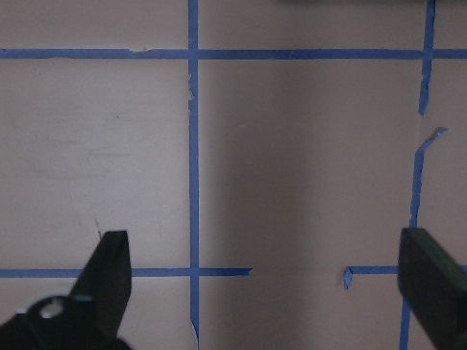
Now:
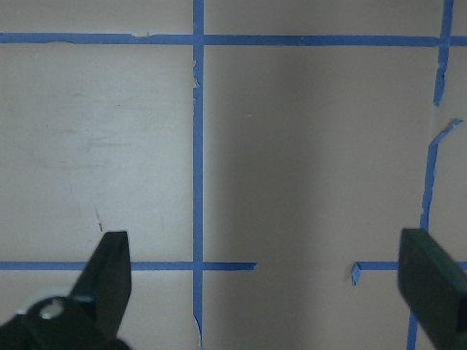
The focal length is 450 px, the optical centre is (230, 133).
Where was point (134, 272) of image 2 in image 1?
[132, 277]
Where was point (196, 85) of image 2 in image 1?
[191, 97]
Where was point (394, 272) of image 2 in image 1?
[385, 276]
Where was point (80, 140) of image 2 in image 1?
[79, 151]
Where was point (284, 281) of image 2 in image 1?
[278, 286]
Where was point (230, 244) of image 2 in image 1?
[225, 251]
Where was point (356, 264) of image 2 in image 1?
[347, 269]
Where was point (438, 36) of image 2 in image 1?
[421, 49]
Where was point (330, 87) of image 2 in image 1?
[319, 98]
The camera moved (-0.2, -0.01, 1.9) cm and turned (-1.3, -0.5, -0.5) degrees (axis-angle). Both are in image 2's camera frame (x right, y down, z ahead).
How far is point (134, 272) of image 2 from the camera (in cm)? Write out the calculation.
Match in image 1: (132, 277)
Lens distortion: small
Corrected for the turn = (132, 277) rotated by (1.3, 0.5, 0.5) degrees = (136, 265)
Parallax in y = 265 - 272 = -7 px, too small to triangulate
Estimated depth ≈ 48.5 cm
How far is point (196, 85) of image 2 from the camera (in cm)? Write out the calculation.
Match in image 1: (191, 97)
Lens distortion: small
Corrected for the turn = (191, 97) rotated by (1.3, 0.5, 0.5) degrees = (195, 86)
Parallax in x = 195 - 196 = -1 px, too small to triangulate
Estimated depth ≈ 44.5 cm
